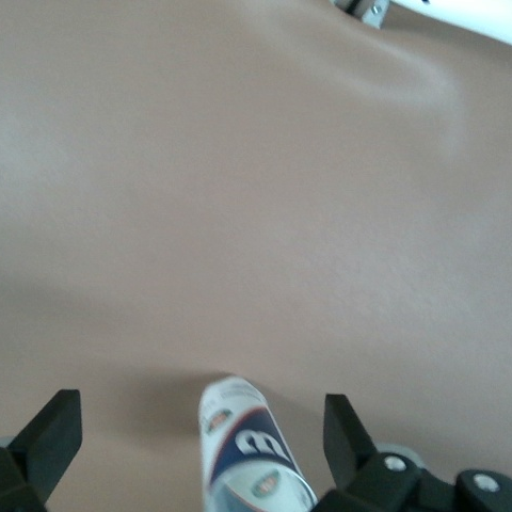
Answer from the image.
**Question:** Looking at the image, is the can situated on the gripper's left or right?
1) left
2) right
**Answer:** 2

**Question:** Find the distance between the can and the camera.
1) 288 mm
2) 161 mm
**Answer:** 1

